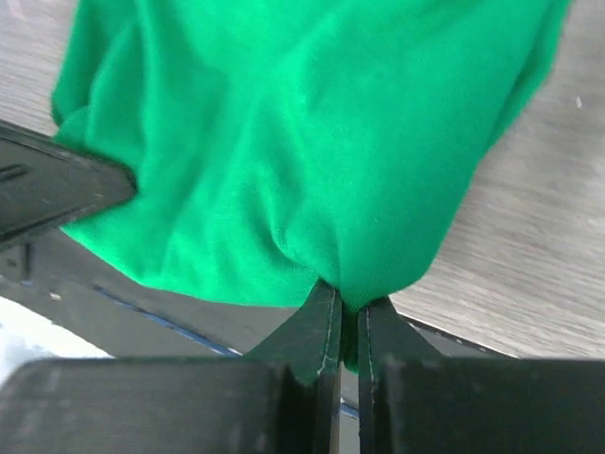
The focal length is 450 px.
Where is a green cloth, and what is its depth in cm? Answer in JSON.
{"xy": [302, 115], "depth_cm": 17.2}
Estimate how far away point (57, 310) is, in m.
0.31
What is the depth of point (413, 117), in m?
0.16
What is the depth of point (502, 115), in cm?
16.9
